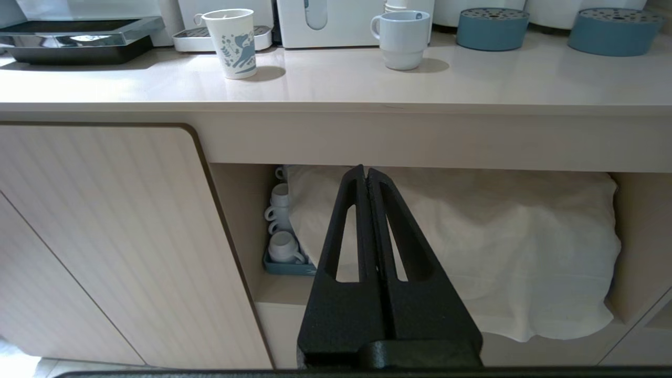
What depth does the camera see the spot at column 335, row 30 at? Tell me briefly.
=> 63.3 centimetres, roughly.
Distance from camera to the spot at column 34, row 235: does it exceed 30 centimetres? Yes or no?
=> Yes
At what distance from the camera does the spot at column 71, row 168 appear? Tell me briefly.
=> Maybe 57.4 centimetres.
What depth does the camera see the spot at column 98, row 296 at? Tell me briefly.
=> Maybe 83.0 centimetres.
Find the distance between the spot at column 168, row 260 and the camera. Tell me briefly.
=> 70.3 centimetres from the camera.
